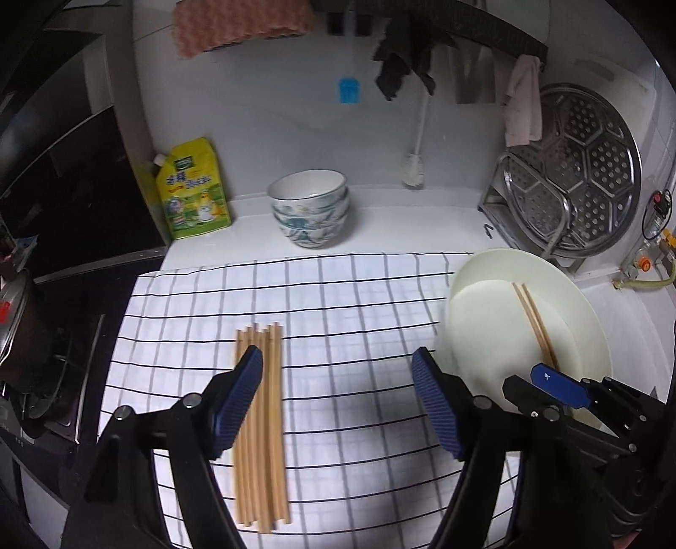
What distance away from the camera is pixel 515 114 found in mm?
291

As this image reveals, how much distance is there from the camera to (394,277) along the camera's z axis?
371 millimetres

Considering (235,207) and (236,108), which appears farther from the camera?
(235,207)

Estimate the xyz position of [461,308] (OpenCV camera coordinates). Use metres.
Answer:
(0.165, 0.033, 0.317)

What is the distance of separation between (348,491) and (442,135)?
1.840 feet

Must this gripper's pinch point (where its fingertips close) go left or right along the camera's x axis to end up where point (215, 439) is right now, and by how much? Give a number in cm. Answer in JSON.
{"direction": "left", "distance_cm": 3.8}

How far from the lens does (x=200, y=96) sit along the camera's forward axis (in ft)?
0.96

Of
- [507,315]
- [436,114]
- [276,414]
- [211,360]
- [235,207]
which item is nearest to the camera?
[276,414]

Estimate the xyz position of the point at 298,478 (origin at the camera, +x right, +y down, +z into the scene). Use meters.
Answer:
(-0.040, 0.198, 0.206)

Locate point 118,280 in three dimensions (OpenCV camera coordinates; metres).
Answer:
(-0.425, -0.005, 0.368)

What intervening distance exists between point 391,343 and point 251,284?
0.21m

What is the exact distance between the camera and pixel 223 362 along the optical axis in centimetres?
28.7

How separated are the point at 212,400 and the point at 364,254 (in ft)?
1.05

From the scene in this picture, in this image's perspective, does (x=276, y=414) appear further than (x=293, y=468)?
Yes

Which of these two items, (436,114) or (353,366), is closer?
(353,366)

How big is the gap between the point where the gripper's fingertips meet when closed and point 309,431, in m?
0.17

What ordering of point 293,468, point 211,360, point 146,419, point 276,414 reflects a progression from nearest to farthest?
1. point 146,419
2. point 293,468
3. point 276,414
4. point 211,360

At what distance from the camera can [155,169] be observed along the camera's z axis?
352 mm

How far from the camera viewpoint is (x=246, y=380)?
96 mm

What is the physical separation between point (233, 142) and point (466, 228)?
473 millimetres

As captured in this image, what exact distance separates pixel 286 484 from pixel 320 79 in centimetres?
53.5

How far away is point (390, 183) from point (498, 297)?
29.4 centimetres

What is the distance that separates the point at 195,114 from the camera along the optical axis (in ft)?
1.03

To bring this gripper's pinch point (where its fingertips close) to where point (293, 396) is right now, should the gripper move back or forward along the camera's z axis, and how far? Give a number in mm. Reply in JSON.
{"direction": "forward", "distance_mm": 135}

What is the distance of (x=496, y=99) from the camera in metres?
0.33

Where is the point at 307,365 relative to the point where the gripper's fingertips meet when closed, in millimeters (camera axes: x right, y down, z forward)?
(-34, 61, 161)

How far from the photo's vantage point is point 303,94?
12.98 inches
